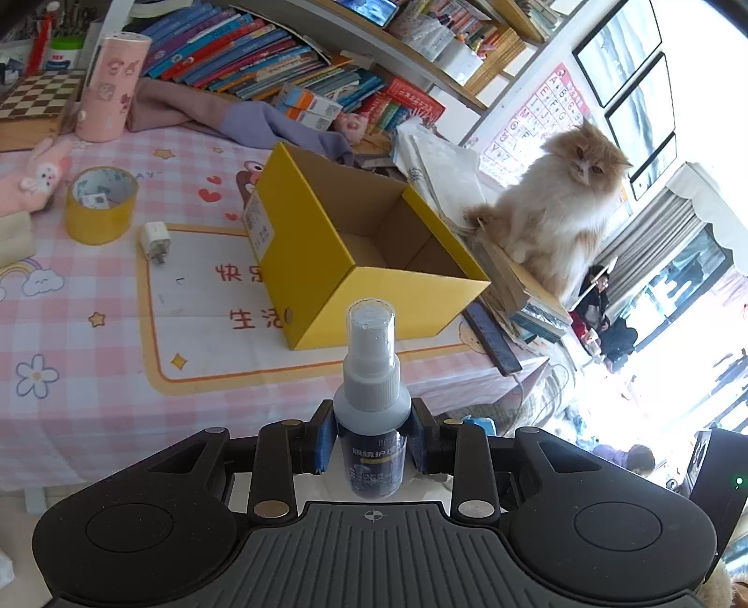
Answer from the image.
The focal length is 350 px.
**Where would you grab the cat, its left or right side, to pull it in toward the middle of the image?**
left

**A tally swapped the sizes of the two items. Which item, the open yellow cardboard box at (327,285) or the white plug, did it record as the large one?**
the white plug

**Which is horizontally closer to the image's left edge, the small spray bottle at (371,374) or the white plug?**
the white plug

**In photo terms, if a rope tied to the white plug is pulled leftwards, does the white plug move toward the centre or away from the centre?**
away from the centre

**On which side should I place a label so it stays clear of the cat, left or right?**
left

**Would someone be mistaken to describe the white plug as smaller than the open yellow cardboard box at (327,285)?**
no

